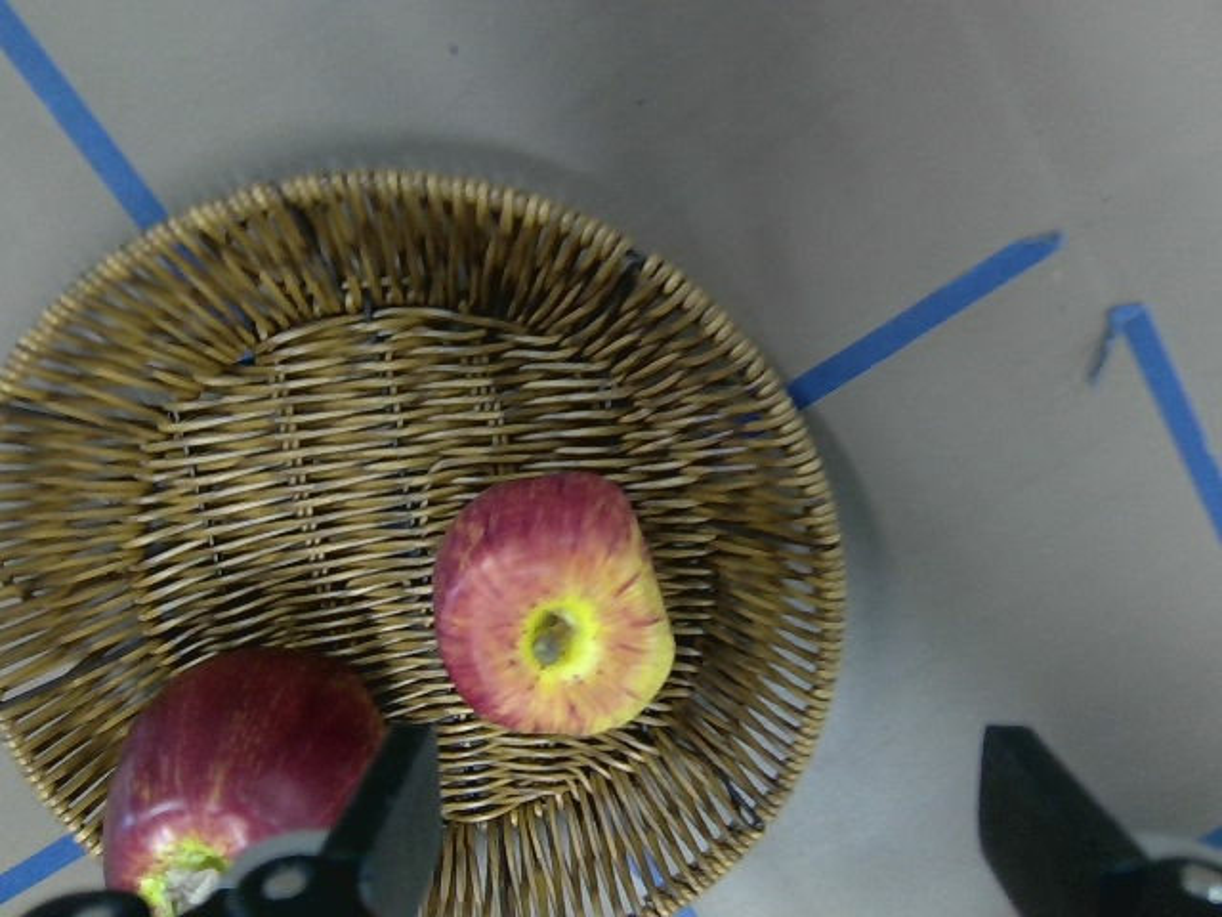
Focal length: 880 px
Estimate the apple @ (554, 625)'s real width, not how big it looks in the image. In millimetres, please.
56 millimetres

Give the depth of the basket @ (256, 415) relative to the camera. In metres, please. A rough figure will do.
0.26 metres

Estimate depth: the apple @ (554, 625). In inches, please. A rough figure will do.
8 inches

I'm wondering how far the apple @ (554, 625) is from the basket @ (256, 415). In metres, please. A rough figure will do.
0.11 metres

